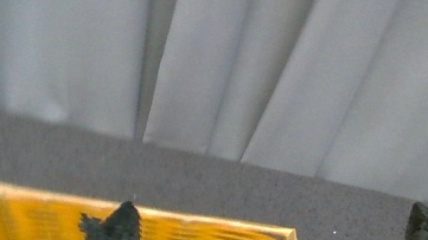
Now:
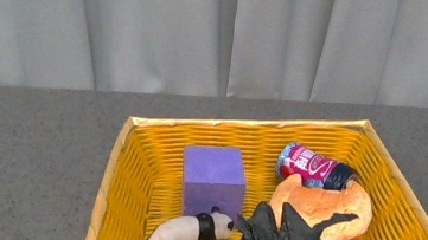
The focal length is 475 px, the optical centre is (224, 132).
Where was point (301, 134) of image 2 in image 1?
[210, 234]
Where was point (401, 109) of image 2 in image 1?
[343, 189]
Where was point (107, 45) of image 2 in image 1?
out of view
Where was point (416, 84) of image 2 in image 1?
[366, 165]
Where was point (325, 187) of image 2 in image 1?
out of view
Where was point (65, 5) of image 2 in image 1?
out of view
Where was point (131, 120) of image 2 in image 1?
out of view
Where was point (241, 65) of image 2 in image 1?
[163, 112]
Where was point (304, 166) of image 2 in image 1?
out of view
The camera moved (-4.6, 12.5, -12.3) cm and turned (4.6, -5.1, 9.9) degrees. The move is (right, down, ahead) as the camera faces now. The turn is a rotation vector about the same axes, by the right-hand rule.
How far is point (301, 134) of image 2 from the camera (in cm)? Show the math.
In image 1: (210, 234)
Lens distortion: small
With the camera's turn undone = (210, 234) rotated by (-4.6, 5.1, -9.9) degrees = (274, 272)
Disparity in y = 272 - 134 = 138 px
Pixels from centre = 272 - 132 = 140 px
Depth = (focal length · move down - pixels from centre · move ahead) / disparity = (475 · 12.5 - 140 · (-12.3)) / 138 = (5937.5 - (-1722)) / 138 = 7659.5 / 138 = 55.5 cm
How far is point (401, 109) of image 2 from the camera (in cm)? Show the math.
In image 1: (343, 189)
Lens distortion: small
With the camera's turn undone = (343, 189) rotated by (-4.6, 5.1, -9.9) degrees = (402, 204)
Disparity in y = 204 - 109 = 95 px
Pixels from centre = 204 - 132 = 72 px
Depth = (focal length · move down - pixels from centre · move ahead) / disparity = (475 · 12.5 - 72 · (-12.3)) / 95 = (5937.5 - (-885.6)) / 95 = 6823.1 / 95 = 71.8 cm
